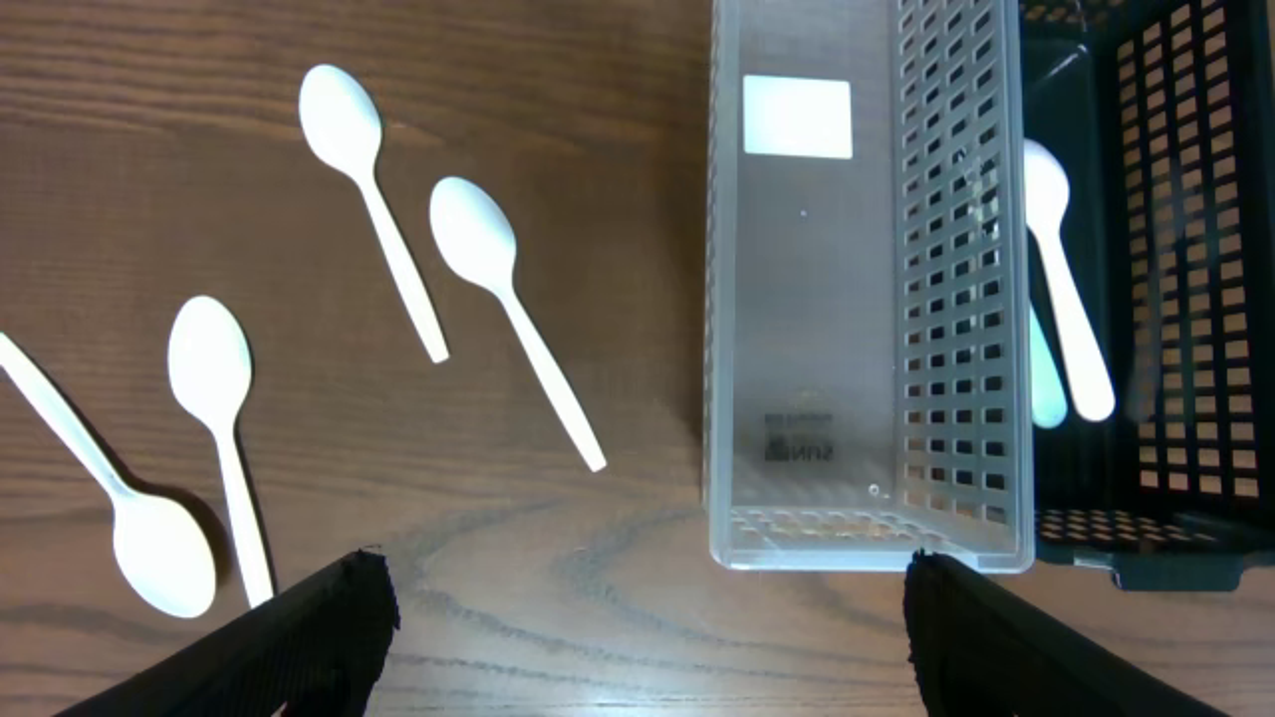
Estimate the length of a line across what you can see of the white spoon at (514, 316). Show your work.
Actual size ≈ 16.6 cm
Opposite edges: (446, 180), (590, 469)
Size in the image = √((590 - 446)² + (469 - 180)²) = 323 px
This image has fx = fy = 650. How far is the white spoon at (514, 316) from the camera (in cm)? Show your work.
Distance = focal length × actual size / size in the image = 650 × 16.6 / 323 = 33.4 cm
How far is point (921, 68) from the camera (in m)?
0.333
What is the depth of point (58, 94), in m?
0.320
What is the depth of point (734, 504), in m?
0.330
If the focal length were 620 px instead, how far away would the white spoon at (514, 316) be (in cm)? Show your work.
Distance = focal length × actual size / size in the image = 620 × 16.6 / 323 = 31.9 cm
